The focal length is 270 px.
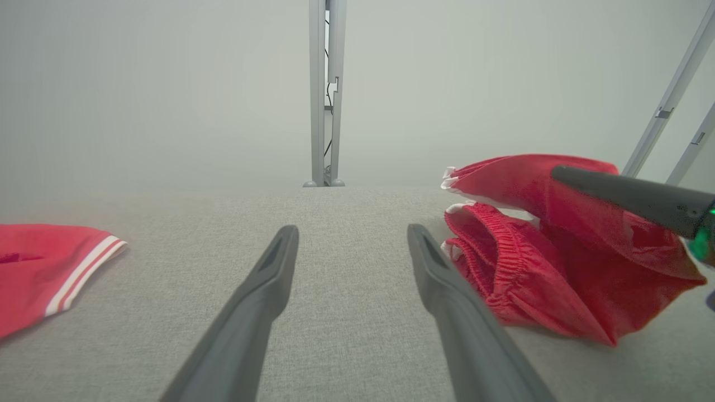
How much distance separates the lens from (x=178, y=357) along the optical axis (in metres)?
0.185

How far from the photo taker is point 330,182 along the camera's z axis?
2.577ft

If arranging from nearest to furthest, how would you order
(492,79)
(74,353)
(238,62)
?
(74,353), (238,62), (492,79)

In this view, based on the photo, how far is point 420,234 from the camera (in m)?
0.098

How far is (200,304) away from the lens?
0.221 metres

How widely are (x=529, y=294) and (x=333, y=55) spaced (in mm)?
615

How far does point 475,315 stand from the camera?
0.067 metres

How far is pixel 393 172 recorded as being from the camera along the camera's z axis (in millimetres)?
795

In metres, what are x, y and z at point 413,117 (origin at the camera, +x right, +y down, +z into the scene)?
(0.148, -0.252, 0.715)

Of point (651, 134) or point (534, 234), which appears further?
point (651, 134)

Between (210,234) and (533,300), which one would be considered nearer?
(533,300)

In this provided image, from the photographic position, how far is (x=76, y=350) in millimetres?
181

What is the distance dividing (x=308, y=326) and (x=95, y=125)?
728 millimetres

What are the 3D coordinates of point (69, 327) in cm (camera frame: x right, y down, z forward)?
(-21.7, 8.6, 19.4)

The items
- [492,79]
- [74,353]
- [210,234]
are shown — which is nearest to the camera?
[74,353]

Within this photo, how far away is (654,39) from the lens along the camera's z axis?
0.678 meters

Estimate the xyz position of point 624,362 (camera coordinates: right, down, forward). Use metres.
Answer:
(0.207, 0.116, 0.200)

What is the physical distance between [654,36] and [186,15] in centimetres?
115.2

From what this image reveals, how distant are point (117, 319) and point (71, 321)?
0.035 metres

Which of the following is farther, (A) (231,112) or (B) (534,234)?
(A) (231,112)

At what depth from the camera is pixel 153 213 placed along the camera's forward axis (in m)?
0.338

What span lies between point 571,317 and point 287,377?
0.205m

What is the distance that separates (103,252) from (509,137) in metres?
0.897
